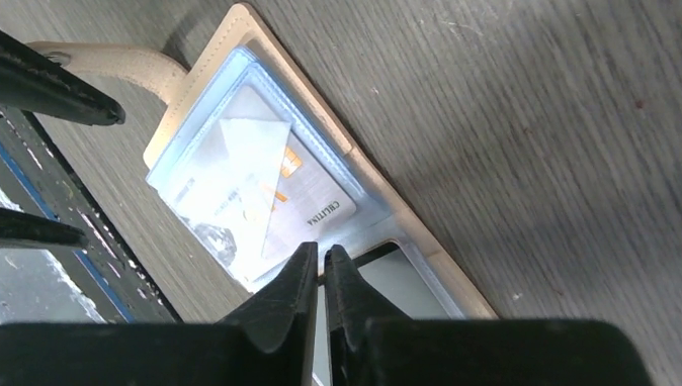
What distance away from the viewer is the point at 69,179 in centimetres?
25.9

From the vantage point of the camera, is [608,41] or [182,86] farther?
[182,86]

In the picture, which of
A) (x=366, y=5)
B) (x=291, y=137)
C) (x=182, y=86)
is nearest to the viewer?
(x=366, y=5)

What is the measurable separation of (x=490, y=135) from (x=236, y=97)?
3.14 inches

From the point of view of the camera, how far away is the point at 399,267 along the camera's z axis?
0.478ft

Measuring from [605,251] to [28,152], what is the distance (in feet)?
1.01

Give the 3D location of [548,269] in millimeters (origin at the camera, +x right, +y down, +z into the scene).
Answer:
(60, 22, 127)

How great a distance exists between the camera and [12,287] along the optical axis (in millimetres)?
443

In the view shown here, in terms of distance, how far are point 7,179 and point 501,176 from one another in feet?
1.09

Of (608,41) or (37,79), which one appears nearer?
(608,41)

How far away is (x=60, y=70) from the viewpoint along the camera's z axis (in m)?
0.12

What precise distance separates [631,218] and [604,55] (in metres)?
0.04

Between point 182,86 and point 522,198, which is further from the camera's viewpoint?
point 182,86

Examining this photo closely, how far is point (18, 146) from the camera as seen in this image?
0.888 feet

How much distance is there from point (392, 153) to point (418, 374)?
106 mm

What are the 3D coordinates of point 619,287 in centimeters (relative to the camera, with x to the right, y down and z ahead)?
(7.5, 2.6, 11.9)

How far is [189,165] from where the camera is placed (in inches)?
6.80

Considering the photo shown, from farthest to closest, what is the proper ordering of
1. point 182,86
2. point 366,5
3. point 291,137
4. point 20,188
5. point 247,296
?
point 20,188, point 247,296, point 182,86, point 291,137, point 366,5

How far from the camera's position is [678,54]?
0.09m

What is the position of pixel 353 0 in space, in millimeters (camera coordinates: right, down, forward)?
(3, -52, 118)

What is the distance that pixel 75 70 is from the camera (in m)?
0.14

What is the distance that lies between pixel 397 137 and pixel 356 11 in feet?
0.12

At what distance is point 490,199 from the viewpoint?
12.6 cm
